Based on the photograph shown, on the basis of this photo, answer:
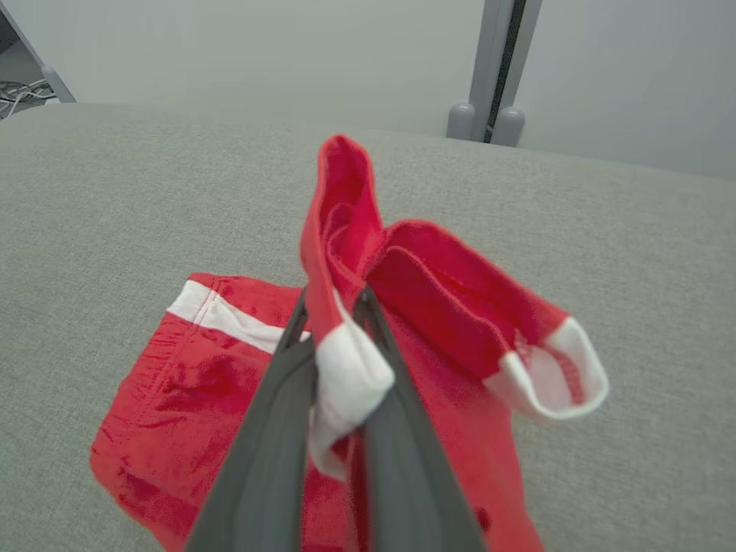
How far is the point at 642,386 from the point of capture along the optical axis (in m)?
0.198

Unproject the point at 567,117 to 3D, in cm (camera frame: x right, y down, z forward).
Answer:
(28.6, -22.8, 55.1)

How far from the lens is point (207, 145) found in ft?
1.170

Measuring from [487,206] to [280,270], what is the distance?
0.516ft

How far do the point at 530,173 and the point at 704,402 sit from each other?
193 millimetres

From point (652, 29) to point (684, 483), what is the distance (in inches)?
19.67

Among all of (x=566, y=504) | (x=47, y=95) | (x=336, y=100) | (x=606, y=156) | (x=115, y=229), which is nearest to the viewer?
(x=566, y=504)

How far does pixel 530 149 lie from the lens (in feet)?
1.984

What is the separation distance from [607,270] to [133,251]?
32.6cm

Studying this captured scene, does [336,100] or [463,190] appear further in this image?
[336,100]

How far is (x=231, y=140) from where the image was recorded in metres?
0.359

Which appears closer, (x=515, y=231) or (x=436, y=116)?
(x=515, y=231)

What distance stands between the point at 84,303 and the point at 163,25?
638mm

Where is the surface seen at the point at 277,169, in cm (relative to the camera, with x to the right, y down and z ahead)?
(-7.9, -9.3, 32.0)

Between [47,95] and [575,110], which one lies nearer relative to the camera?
[575,110]

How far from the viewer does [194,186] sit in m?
0.308

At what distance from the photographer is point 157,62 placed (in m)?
0.704

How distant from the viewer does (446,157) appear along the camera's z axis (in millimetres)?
329

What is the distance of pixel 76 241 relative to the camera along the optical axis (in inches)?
10.85

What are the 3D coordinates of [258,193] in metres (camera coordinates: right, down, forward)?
(-0.089, -0.067, 0.299)

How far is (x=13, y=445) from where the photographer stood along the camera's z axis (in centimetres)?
19.2

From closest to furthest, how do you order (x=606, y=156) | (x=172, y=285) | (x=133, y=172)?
(x=172, y=285) < (x=133, y=172) < (x=606, y=156)

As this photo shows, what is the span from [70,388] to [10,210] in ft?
0.724
